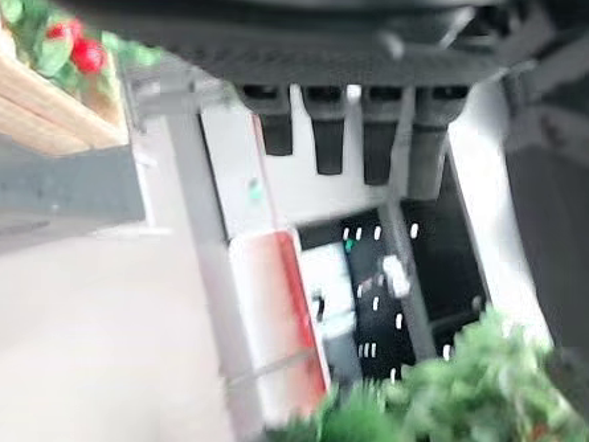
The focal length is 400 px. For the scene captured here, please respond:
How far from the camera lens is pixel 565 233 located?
0.068m

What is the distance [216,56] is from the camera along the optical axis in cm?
6.9

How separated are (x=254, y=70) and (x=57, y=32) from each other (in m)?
0.714

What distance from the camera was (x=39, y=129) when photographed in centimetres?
64.3

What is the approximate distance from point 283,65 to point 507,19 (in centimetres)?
3.7

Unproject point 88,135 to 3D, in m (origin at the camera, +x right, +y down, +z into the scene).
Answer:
(-0.329, -0.141, 0.700)

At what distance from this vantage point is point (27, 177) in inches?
28.01

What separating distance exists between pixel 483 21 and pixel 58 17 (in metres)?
0.764

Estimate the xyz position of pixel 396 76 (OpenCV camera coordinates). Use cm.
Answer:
(1.8, -2.6, 6.8)

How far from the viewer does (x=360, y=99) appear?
90 mm

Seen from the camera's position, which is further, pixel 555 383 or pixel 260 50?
pixel 555 383

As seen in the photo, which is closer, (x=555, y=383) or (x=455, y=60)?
(x=455, y=60)

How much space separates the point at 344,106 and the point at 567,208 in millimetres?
60

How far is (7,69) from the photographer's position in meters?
0.492

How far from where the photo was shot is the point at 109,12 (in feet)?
0.196

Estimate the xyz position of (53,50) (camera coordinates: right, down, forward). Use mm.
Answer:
(-344, -248, 628)

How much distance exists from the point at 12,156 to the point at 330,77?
747 millimetres

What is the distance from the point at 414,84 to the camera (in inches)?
2.78

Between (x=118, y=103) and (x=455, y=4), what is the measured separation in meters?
0.832

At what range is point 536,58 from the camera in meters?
0.058
